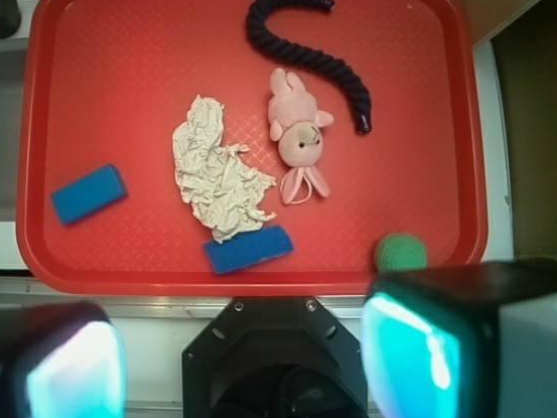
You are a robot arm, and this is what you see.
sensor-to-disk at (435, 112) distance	Disk not found
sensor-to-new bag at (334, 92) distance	New bag not visible
the spot at (352, 142) z-depth	31 cm
red tray (x, y)	(414, 109)
the spot at (84, 102) z distance from camera	29 cm
